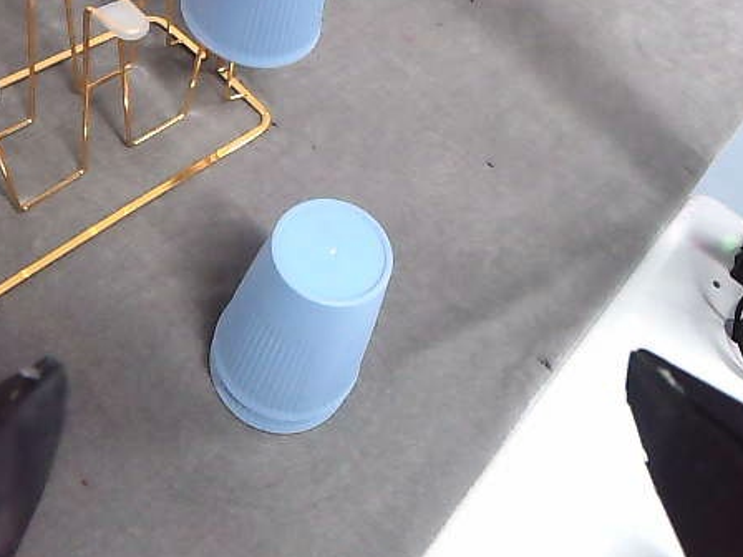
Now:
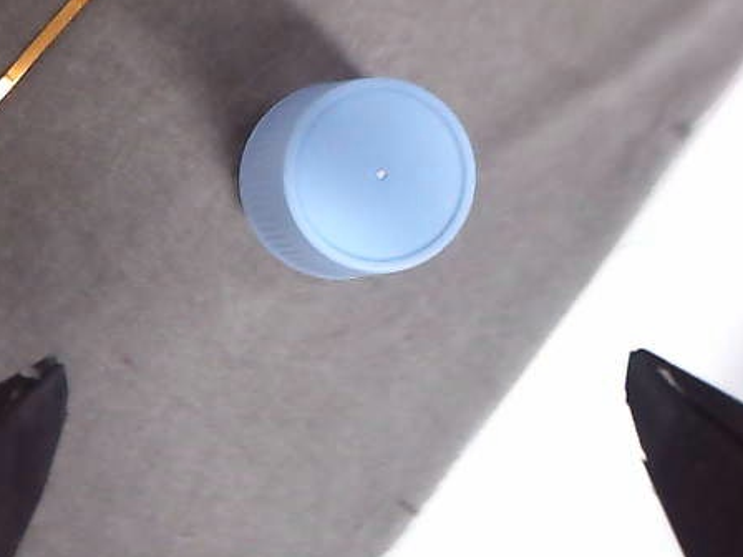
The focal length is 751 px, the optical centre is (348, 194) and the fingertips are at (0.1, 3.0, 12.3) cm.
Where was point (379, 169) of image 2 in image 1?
[328, 249]
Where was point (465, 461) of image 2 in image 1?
out of view
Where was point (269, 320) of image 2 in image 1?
[214, 464]
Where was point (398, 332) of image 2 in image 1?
[323, 491]
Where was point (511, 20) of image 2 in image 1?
[420, 272]
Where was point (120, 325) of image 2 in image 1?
[87, 450]
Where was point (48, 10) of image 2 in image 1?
[97, 217]
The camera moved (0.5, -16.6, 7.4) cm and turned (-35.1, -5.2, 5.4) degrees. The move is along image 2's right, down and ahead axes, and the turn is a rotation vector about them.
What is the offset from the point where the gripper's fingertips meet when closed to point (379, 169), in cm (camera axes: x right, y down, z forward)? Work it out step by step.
Same point in image 1: (328, 249)
Lens distortion: small
Without the rotation = (328, 249) rotated by (35.1, 5.2, -5.4) degrees = (382, -257)
Parallax in y = -257 − 169 = -426 px
Pixels from centre = -257 − 194 = -451 px
Depth = (focal length × move down − pixels from centre × move ahead) / parallax = (751 × (-16.6) − (-451) × 7.4) / (-426) = (-12466.6 − (-3337.4)) / (-426) = -9129.2 / (-426) = 21.4 cm
Right of the camera = (x − centre x) × depth / focal length = (379 − 348) × 21.4 / 751 = 0.9 cm
Down from the camera = (y − centre y) × depth / focal length = (169 − 194) × 21.4 / 751 = -0.7 cm
From the fingertips = (right, down, depth) − fingertips = (0.9, -0.7, 21.4) − (0.1, 3.0, 12.3) = (0.8, -3.7, 9.1) cm
Would the fingertips close on that exact spot? no
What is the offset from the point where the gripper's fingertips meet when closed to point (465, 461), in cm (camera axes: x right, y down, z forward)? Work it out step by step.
Same point in image 1: out of view, so can't triangulate
Depth by eye ≈ 35.0 cm
Right of the camera = (x − centre x) × depth / focal length = (465 − 348) × 35.0 / 751 = 5.5 cm
Down from the camera = (y − centre y) × depth / focal length = (461 − 194) × 35.0 / 751 = 12.4 cm
From the fingertips = (right, down, depth) − fingertips = (5.5, 12.4, 35.0) − (0.1, 3.0, 12.3) = (5.4, 9.4, 22.7) cm
Would the fingertips close on that exact spot? no
